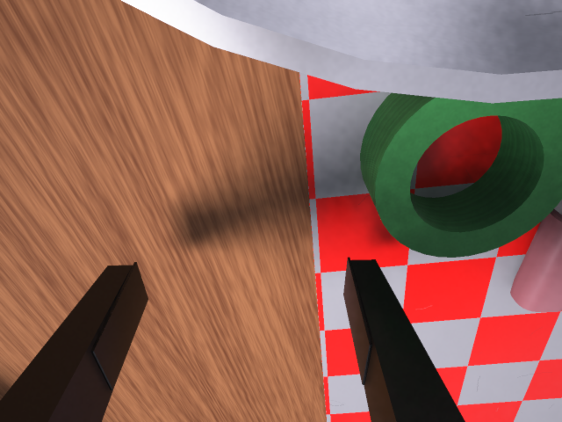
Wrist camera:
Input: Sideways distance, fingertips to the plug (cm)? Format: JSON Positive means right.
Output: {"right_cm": 9.5}
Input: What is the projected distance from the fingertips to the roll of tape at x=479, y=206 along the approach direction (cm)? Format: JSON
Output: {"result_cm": 0.9}
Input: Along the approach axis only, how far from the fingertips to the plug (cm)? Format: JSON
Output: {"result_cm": 0.8}
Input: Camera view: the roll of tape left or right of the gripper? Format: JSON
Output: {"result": "right"}
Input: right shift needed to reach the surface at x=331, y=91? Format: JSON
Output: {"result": true}
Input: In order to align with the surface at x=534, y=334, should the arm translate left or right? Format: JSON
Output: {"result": "right"}
